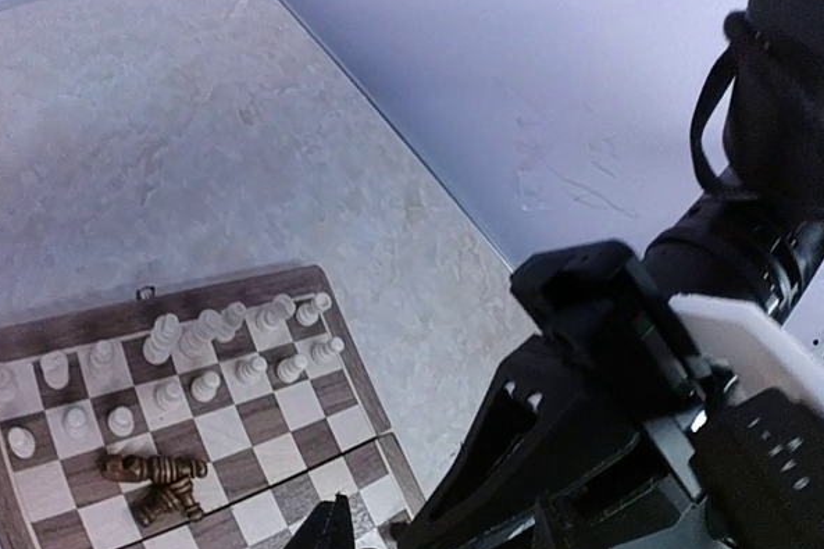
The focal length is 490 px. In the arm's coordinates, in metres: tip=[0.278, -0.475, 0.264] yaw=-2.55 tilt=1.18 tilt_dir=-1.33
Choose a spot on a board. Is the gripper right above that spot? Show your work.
Board: pixel (266, 432)
Going straight down, the gripper lands at: (197, 534)
Gap right in the image ≈ 0.038 m
Gap up in the image ≈ 0.076 m
Image right, in the arm's axes = (cos(yaw), sin(yaw)) = (cos(-2.55), sin(-2.55)) = (-0.830, -0.558)
Image up, in the arm's axes = (-sin(yaw), cos(yaw)) = (0.558, -0.830)
Move = gap right * image right + gap up * image up = 0.038 * (-0.830, -0.558) + 0.076 * (0.558, -0.830) = (0.011, -0.084) m
New position = tip + move = (0.278, -0.475) + (0.011, -0.084) = (0.289, -0.559) m
Length of the move = sqrt(0.011^2 + (-0.084)^2) = 0.085 m
Lined up (within 0.02 m)? 0.085 >= 0.02, so no
